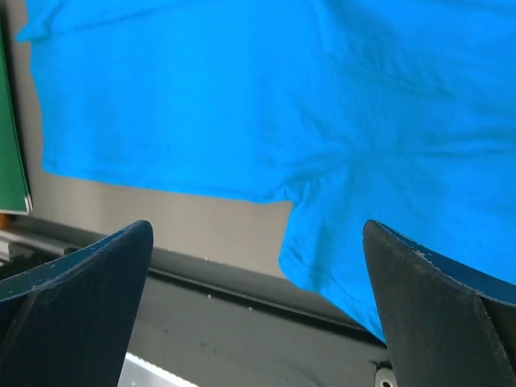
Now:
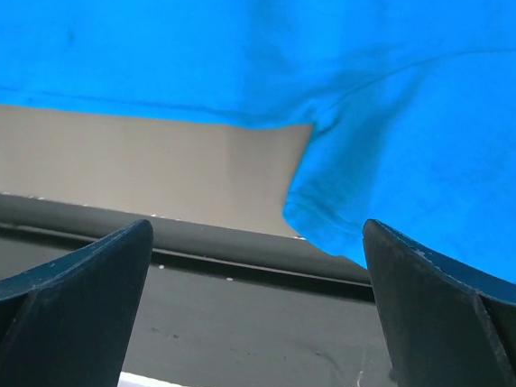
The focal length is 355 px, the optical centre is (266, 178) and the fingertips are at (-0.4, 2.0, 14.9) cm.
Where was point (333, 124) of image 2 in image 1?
[300, 200]
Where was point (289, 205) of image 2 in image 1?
[281, 254]
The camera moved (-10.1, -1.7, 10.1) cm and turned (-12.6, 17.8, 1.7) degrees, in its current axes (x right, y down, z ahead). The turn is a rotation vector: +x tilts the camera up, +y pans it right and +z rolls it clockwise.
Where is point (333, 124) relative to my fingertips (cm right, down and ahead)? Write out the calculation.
In image 1: (300, 200)
Lens distortion: small
Corrected for the turn = (300, 200) rotated by (12.6, -17.8, -1.7) degrees = (187, 121)
Disparity in x = 187 - 333 = -146 px
Pixels from centre = 187 - 266 = -79 px
Depth = (focal length × move right - pixels from centre × move ahead) / disparity = (355 × (-10.1) - (-79) × 10.1) / (-146) = (-3585.5 - (-797.9)) / (-146) = -2787.6 / (-146) = 19.1 cm
Right of the camera = (x - centre x) × depth / focal length = (333 - 266) × 19.1 / 355 = 3.6 cm
Down from the camera = (y - centre y) × depth / focal length = (124 - 178) × 19.1 / 355 = -2.9 cm
Offset = (right, down, depth) - fingertips = (3.6, -2.9, 19.1) - (-0.4, 2.0, 14.9) = (4.0, -4.9, 4.2) cm
Between the fingers? no
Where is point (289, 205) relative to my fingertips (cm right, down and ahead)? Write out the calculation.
In image 1: (281, 254)
Lens distortion: small
Corrected for the turn = (281, 254) rotated by (12.6, -17.8, -1.7) degrees = (170, 177)
Disparity in x = 170 - 289 = -119 px
Pixels from centre = 170 - 266 = -96 px
Depth = (focal length × move right - pixels from centre × move ahead) / disparity = (355 × (-10.1) - (-96) × 10.1) / (-119) = (-3585.5 - (-969.6)) / (-119) = -2615.9 / (-119) = 22.0 cm
Right of the camera = (x - centre x) × depth / focal length = (289 - 266) × 22.0 / 355 = 1.4 cm
Down from the camera = (y - centre y) × depth / focal length = (205 - 178) × 22.0 / 355 = 1.7 cm
Offset = (right, down, depth) - fingertips = (1.4, 1.7, 22.0) - (-0.4, 2.0, 14.9) = (1.8, -0.3, 7.1) cm
Between the fingers? no
